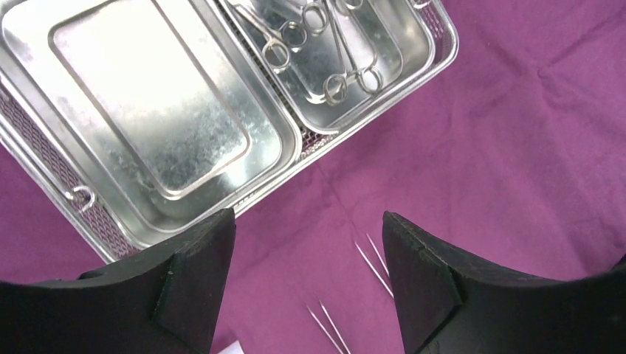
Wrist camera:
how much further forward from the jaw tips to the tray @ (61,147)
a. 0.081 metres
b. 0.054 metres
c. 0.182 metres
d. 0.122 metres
a
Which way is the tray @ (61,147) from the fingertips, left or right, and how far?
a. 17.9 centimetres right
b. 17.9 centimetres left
b
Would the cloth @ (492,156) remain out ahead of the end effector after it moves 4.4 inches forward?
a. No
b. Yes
b
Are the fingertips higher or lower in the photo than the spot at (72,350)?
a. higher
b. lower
a
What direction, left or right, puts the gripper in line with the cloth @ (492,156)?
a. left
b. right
b
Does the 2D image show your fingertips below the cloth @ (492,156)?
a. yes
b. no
a
